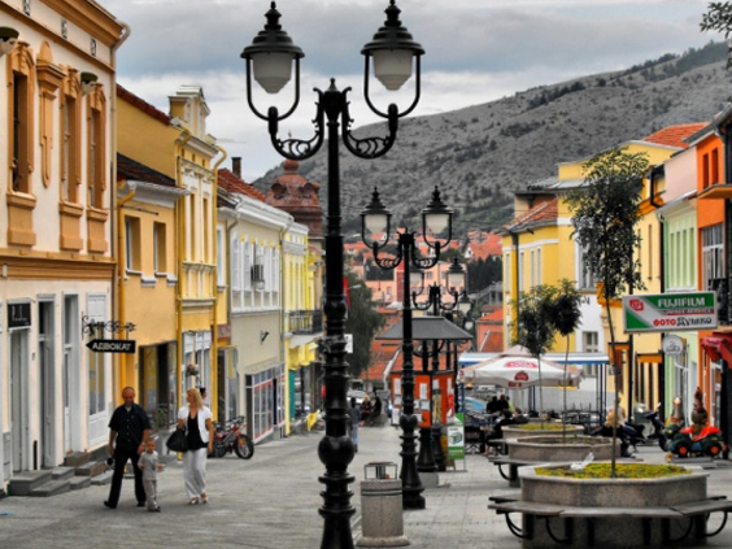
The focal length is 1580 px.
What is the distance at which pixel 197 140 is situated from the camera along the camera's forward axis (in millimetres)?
34787

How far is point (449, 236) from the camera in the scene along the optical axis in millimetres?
25048

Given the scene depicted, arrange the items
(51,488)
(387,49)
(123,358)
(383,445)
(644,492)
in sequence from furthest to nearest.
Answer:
(383,445), (123,358), (51,488), (644,492), (387,49)

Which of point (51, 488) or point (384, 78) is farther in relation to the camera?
point (51, 488)

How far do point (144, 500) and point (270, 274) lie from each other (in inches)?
1157

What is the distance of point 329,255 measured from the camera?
12.0 metres

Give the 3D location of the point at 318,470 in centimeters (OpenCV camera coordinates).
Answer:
(-87, 360, 2914)

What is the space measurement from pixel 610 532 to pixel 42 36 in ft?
40.1

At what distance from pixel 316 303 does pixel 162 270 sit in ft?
107

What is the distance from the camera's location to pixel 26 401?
22.2 meters

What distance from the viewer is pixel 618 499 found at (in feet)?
48.6

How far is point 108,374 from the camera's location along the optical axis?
1070 inches

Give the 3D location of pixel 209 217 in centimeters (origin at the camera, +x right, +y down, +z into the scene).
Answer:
(-370, -135, 3746)

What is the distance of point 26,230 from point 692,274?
2261 cm

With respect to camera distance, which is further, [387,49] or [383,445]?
[383,445]

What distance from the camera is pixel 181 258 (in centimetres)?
3347

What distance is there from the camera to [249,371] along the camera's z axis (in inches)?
1731

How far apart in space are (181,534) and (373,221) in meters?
8.09

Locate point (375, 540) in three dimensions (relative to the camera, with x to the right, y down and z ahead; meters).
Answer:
(0.10, 2.64, 15.73)

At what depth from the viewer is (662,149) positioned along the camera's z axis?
5818 cm

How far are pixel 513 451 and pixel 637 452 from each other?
12.5 meters

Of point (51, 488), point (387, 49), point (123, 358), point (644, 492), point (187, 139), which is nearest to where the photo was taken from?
point (387, 49)

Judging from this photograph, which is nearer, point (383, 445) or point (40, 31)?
point (40, 31)
